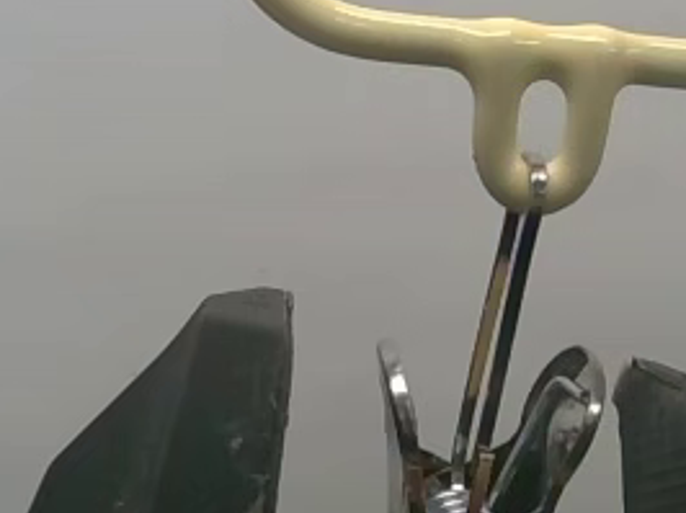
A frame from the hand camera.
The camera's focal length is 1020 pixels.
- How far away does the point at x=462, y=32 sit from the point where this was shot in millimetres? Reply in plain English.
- The distance from the camera to the point at x=462, y=32 comes out to 154 mm.
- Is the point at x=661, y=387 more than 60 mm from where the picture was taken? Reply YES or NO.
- YES
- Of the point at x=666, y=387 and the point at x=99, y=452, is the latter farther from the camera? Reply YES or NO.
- NO
